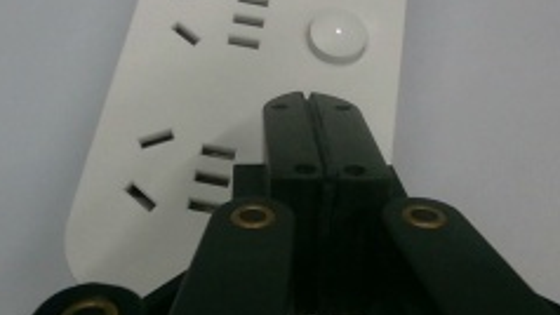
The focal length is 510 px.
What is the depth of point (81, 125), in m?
0.148
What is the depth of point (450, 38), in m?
0.169
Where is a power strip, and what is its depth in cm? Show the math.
Position in the image: (269, 19)
Edges: (117, 70), (396, 97)
Size in pixels = √((396 − 117)² + (97 − 70)²) = 280 px
Physical size ≈ 6.9 cm
Distance from the camera = focal length × physical size / size in pixels = 510 × 6.9 / 280 = 12.6 cm
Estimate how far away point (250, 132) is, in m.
0.120
